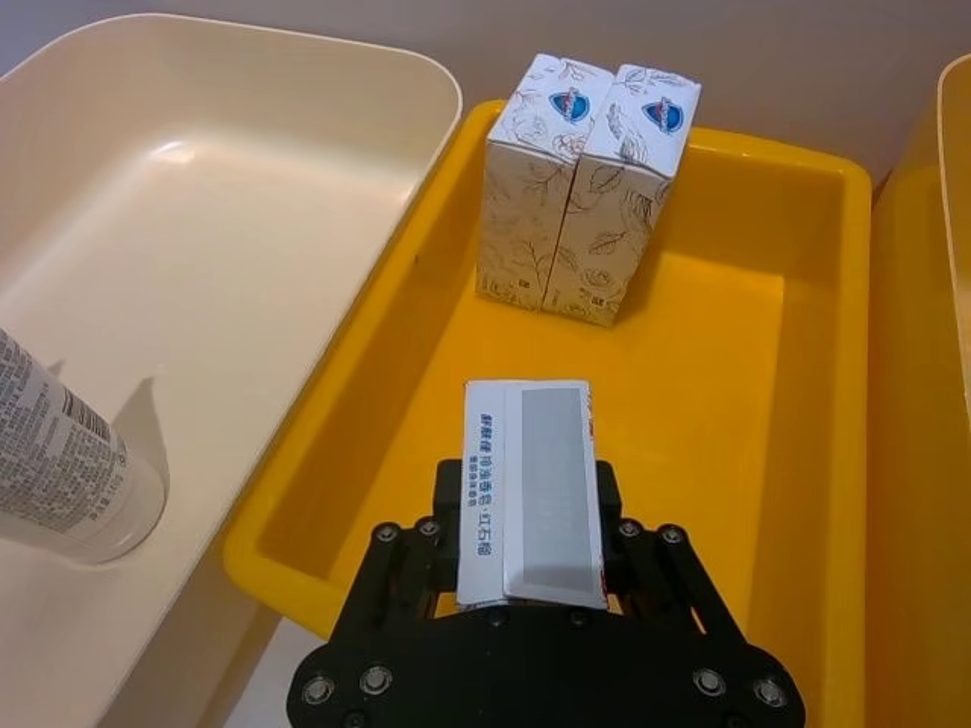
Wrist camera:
<question>The carton at (634,144) or the big yellow bin at (725,375): which one is farther away from the camera?</question>
<answer>big yellow bin</answer>
<question>What size is the carton at (634,144) along its longest edge (cm)? Round it. Number only.</question>
<answer>11</answer>
<question>width of the carton at (634,144) (cm)? Round it. Number only.</question>
<answer>3</answer>
